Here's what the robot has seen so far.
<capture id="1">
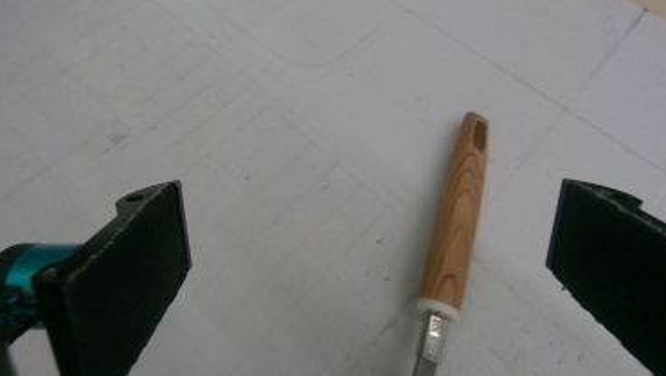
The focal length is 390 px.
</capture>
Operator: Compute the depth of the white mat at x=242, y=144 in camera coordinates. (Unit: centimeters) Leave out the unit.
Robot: 23.1
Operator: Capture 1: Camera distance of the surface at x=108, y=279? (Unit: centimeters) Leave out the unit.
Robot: 6.3
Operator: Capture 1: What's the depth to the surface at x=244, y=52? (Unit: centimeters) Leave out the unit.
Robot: 26.2
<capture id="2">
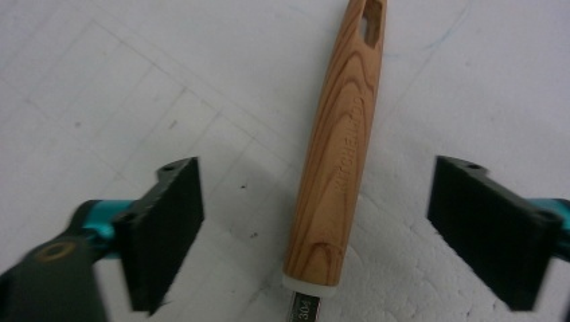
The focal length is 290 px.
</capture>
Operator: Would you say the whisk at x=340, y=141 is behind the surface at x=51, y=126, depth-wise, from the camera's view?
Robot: no
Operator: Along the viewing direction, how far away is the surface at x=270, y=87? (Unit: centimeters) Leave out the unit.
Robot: 12.7
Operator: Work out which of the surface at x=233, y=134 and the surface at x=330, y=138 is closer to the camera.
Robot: surface at x=330, y=138
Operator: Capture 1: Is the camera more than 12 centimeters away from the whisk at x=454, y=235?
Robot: yes
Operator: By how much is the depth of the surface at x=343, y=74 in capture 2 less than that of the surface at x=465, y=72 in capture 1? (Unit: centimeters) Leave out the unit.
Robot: 15.3
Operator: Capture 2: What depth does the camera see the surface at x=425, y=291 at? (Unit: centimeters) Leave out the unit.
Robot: 11.3
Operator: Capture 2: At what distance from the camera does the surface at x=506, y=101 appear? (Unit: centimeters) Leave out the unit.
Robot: 12.0
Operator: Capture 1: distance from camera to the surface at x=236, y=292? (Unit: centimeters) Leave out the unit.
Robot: 19.4
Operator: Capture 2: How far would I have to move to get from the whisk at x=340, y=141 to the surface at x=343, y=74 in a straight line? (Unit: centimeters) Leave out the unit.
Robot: 2.6
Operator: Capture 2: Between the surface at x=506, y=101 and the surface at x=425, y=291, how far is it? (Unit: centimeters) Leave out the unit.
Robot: 8.5
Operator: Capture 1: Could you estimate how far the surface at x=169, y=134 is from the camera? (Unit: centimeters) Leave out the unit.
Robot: 23.3
